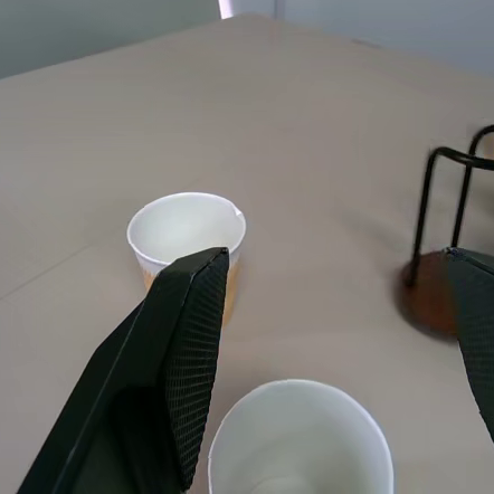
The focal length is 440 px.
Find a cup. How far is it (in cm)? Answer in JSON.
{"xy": [295, 437], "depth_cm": 20.8}
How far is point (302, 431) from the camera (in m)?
0.206
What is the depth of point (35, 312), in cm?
30.3
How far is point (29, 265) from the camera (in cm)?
33.8
